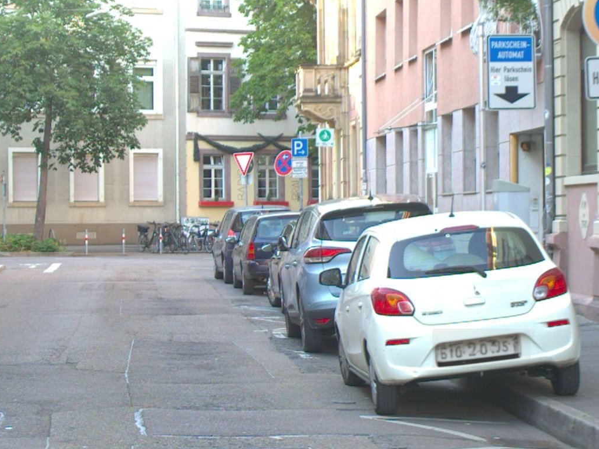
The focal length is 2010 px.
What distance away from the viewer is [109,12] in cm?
7008

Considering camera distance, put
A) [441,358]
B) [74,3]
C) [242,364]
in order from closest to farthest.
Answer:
[441,358]
[242,364]
[74,3]

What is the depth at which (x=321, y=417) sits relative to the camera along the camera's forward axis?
15.6m

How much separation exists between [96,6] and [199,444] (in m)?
58.1

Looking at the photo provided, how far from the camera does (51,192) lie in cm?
7810

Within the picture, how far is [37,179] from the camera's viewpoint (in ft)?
256

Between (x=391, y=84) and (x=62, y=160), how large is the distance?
2728 centimetres

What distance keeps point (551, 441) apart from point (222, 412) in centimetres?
287

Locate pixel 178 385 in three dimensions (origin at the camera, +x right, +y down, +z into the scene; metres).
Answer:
(-1.10, 1.46, 18.19)

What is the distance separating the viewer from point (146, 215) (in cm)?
7976

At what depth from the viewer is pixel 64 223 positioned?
78.1 meters

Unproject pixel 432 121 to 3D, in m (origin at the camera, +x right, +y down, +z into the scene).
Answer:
(2.63, -2.03, 40.07)

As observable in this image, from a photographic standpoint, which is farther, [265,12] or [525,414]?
[265,12]

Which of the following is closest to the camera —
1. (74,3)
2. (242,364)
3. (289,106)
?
(242,364)

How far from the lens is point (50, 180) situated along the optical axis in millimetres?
78099

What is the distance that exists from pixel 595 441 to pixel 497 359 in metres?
1.46

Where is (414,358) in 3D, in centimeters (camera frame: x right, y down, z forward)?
(87, 100, 1520)

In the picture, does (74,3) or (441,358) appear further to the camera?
(74,3)

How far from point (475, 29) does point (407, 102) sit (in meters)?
9.07

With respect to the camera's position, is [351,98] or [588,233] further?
[351,98]

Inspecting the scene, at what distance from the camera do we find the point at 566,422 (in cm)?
1489

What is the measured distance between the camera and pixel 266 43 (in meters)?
79.1

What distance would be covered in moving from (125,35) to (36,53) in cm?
390
